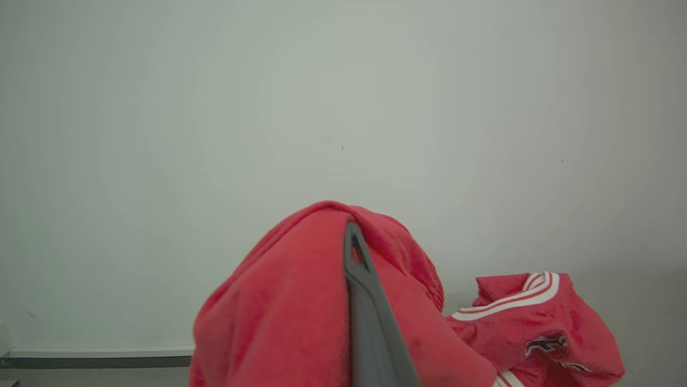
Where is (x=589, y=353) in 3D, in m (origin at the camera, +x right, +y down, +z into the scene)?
(0.217, 0.122, 0.216)

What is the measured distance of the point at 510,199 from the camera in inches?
26.08

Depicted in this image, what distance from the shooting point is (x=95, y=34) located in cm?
51.7

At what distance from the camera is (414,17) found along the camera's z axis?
0.54 metres

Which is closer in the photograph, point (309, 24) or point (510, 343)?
point (510, 343)

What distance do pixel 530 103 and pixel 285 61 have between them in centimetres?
56.8

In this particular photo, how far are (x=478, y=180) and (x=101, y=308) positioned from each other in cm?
105.7

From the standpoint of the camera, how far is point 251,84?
563 millimetres

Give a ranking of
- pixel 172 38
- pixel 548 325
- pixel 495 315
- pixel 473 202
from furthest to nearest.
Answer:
pixel 473 202, pixel 172 38, pixel 495 315, pixel 548 325

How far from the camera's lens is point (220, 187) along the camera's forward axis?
622 millimetres

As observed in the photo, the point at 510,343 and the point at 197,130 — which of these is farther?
the point at 197,130

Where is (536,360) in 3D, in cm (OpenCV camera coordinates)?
(19.3, 14.4, 25.0)

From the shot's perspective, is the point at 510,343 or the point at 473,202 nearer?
the point at 510,343

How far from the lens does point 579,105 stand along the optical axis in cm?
60.1

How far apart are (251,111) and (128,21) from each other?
0.30 meters

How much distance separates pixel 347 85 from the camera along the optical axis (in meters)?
0.57

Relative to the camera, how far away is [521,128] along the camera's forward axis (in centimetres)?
61.3

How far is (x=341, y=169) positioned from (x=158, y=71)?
1.460 feet

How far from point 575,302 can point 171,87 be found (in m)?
0.78

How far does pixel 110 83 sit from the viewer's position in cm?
54.6

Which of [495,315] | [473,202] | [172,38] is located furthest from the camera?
[473,202]

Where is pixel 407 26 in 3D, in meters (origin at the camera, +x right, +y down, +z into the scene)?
(0.140, -0.401, 0.545)

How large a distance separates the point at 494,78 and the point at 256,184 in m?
0.60
